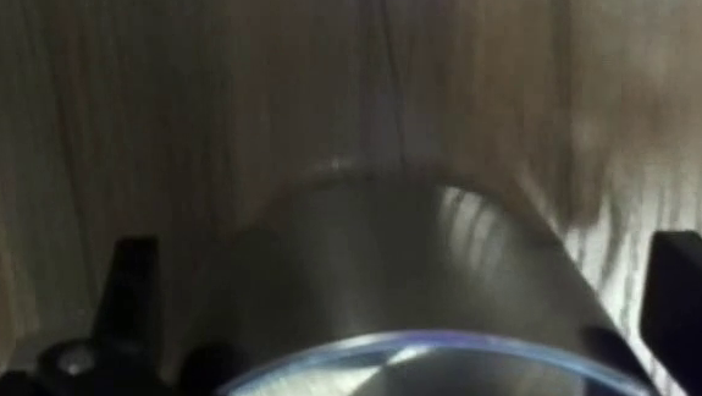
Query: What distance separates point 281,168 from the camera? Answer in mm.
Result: about 179 mm
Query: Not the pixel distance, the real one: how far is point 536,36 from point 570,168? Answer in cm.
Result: about 2.7 cm
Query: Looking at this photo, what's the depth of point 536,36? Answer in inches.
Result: about 6.8 in
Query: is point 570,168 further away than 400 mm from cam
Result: no
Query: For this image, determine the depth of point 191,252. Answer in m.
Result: about 0.185 m
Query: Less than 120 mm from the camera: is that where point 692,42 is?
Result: no
